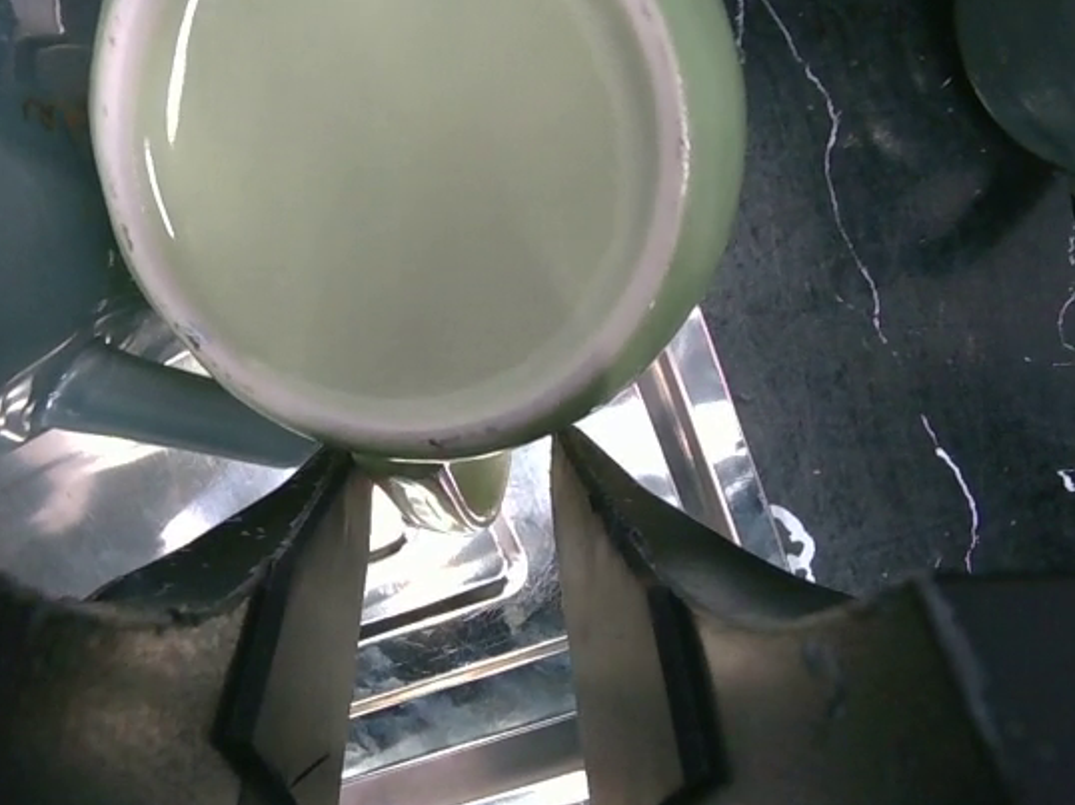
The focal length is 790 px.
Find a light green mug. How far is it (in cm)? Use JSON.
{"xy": [416, 100], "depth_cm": 8.8}
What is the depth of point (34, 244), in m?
0.10
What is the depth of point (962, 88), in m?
0.17
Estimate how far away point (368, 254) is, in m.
0.10
